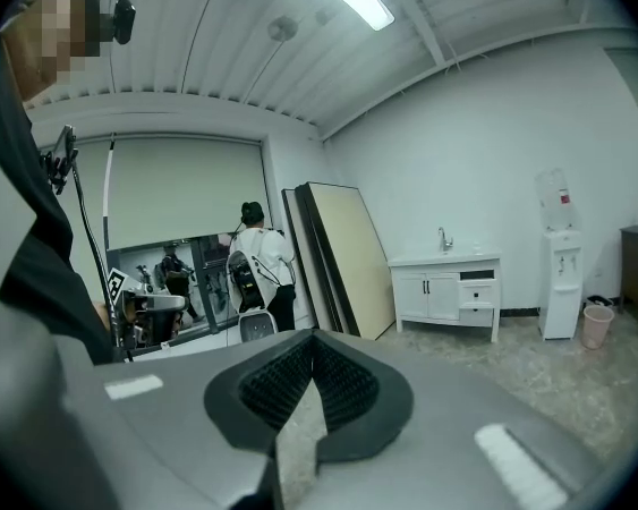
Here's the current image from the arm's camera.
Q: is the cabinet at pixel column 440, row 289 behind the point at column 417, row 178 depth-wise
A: No
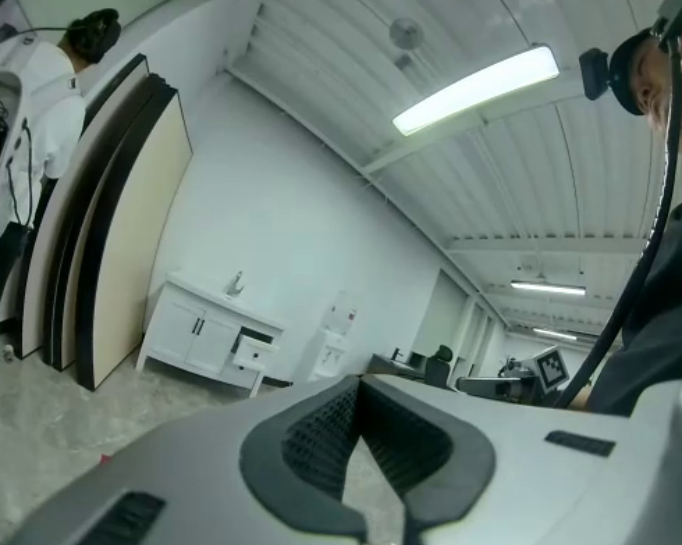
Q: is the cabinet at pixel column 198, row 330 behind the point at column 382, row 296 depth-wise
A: No
